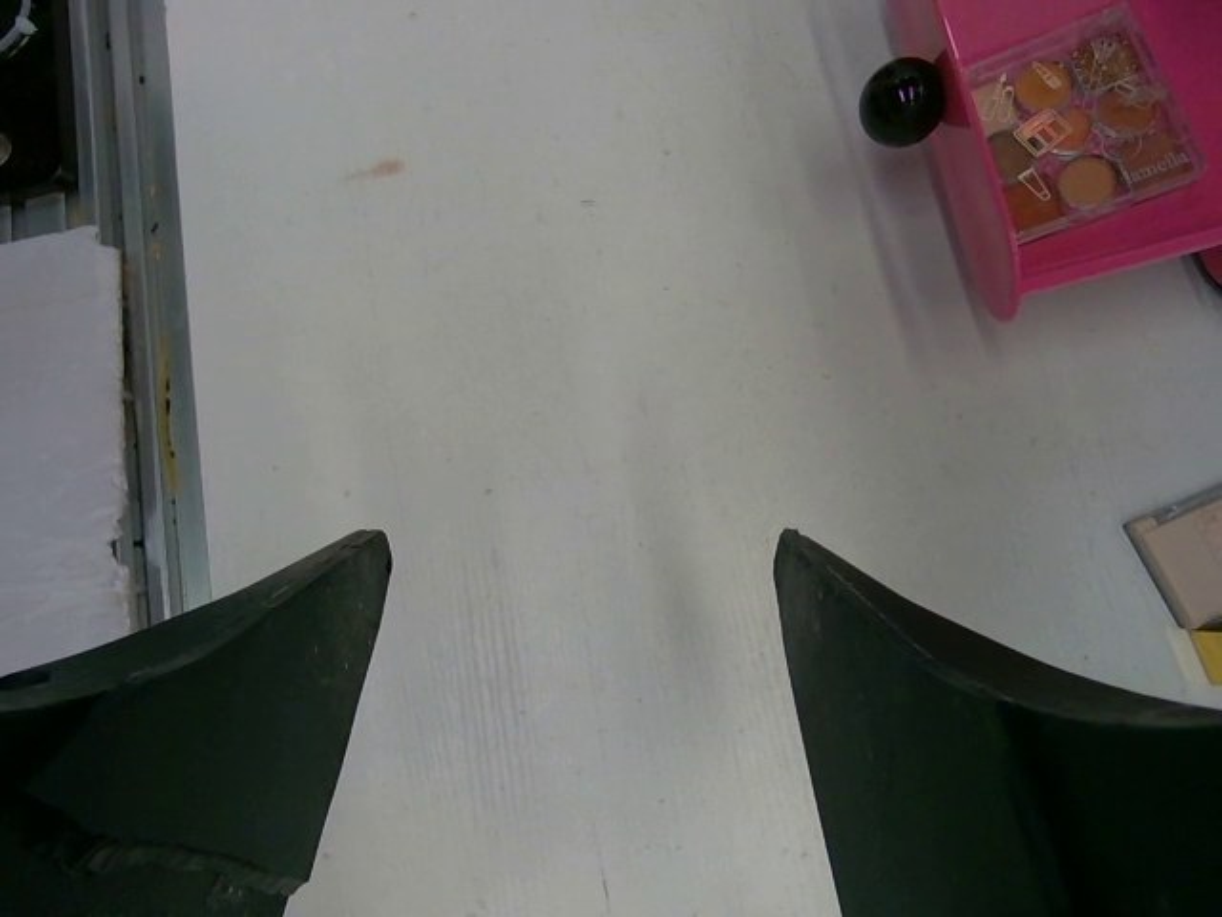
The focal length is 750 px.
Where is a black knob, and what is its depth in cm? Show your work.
Pixel: (902, 96)
Endpoints: (860, 103), (946, 103)
Span in pixels = 946 - 860 = 86 px
Real span ~ 3.0 cm
Depth = focal length * real span / span in pixels = 750 * 3.0 / 86 = 26.2 cm
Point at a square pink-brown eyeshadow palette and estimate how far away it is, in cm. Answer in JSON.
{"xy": [1070, 125], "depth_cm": 27.3}
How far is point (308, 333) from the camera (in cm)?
35.7
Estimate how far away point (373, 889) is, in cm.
30.9
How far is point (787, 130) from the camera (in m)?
0.35
